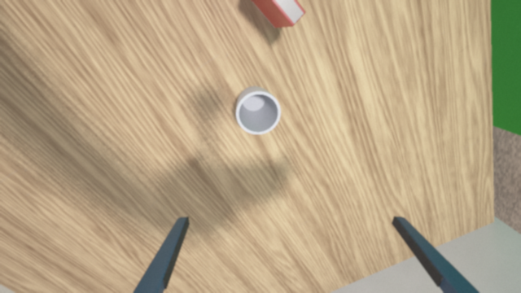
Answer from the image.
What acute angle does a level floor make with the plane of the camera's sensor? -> 27°
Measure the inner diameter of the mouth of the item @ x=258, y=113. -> 4.5 cm
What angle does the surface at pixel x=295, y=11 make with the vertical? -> 90°
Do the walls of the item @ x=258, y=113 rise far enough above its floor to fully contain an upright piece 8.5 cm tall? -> no
